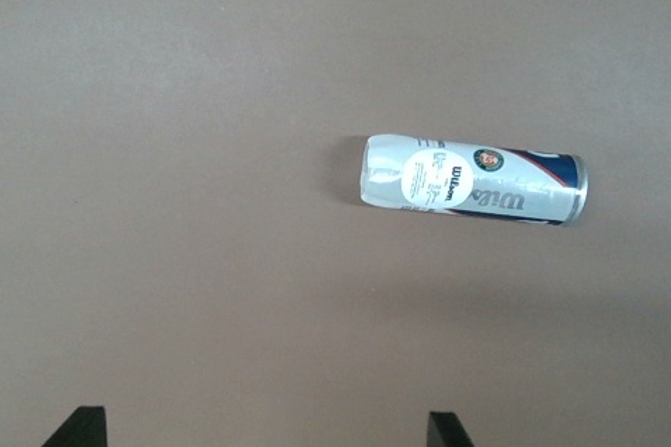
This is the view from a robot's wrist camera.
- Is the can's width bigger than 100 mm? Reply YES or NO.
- NO
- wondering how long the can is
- Approximately 219 mm.
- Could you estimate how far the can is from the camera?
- It's about 529 mm away.
